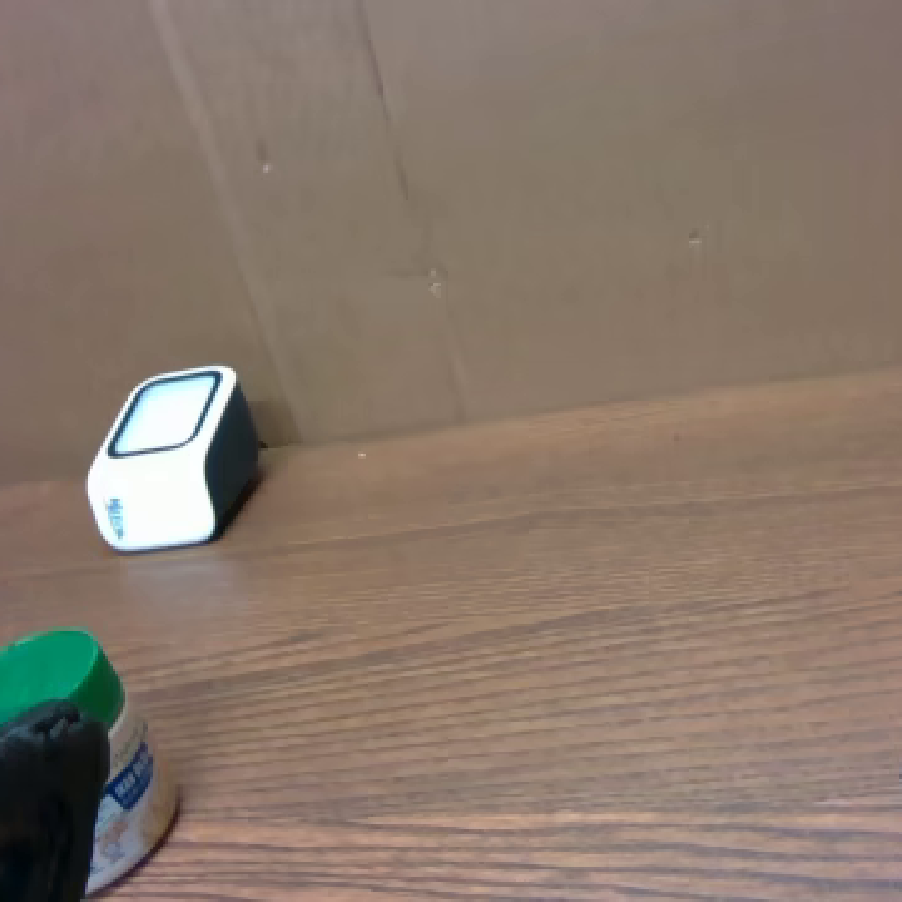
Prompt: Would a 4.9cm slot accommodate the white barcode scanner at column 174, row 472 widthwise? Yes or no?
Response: No.

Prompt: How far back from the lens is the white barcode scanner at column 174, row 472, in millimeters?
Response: 543mm.

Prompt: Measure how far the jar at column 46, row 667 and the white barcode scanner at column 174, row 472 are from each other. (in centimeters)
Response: 24.8cm.

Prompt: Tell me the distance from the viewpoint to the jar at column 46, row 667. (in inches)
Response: 12.2in.

